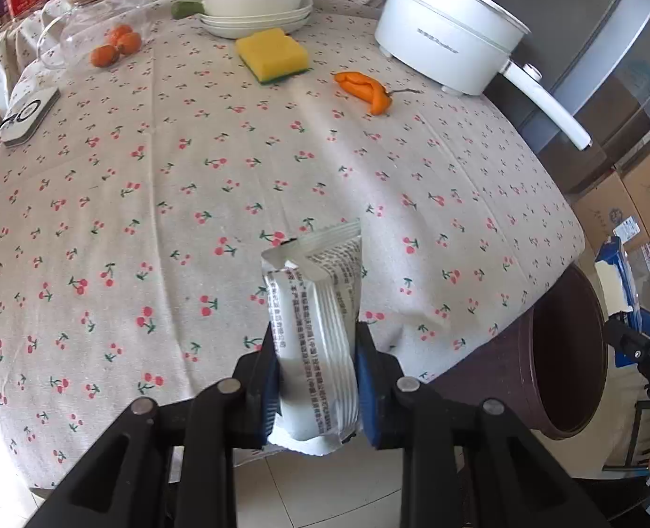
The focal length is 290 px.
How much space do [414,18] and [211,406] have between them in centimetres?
46.9

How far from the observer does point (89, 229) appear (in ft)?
0.55

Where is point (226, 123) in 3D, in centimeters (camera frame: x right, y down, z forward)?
(-9.2, -13.2, 23.8)

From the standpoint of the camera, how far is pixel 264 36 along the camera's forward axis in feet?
0.87

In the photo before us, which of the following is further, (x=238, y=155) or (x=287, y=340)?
(x=238, y=155)

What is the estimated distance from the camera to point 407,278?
0.672 feet

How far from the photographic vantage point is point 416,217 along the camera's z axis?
0.23 meters

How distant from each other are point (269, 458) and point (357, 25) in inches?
30.86

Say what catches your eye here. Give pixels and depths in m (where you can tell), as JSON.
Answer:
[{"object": "brown trash bin", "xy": [565, 362]}, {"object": "counter", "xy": [151, 188], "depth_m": 0.195}, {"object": "white snack wrapper", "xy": [315, 334], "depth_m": 0.094}]

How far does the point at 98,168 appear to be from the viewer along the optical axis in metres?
0.19

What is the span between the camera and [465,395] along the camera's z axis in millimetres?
370

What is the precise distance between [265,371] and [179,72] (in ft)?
1.13

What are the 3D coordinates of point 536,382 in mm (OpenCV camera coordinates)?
(231, 130, 234)

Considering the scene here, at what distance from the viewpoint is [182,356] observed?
0.518 ft

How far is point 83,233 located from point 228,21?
317 mm

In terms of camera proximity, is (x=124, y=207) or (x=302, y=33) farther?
(x=302, y=33)

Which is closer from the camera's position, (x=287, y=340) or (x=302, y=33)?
(x=287, y=340)

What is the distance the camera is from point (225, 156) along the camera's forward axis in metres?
0.22
